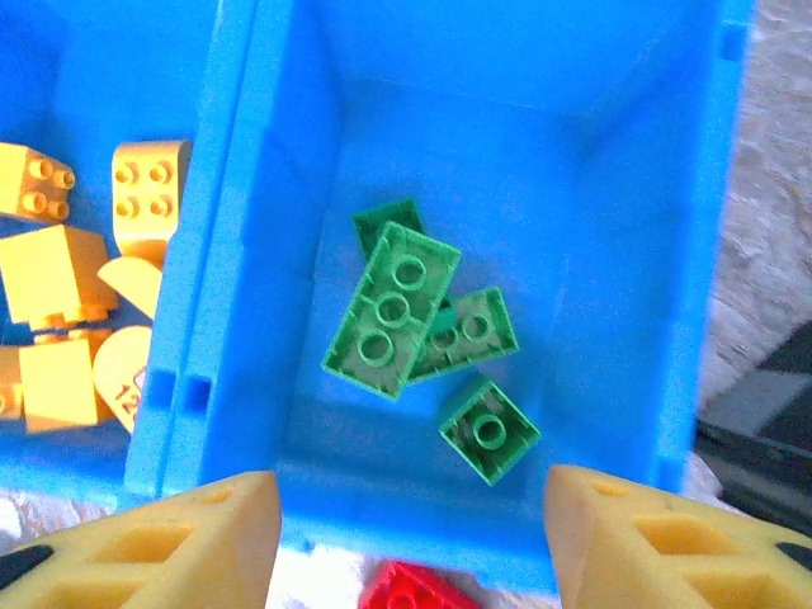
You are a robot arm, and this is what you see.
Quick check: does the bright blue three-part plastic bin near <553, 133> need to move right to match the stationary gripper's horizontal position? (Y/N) N
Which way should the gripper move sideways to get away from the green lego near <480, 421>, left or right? Left
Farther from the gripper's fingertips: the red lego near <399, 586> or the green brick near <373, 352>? The red lego
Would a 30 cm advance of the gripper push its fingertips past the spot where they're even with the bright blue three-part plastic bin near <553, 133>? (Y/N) Y
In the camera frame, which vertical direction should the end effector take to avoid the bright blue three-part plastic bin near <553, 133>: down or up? Down
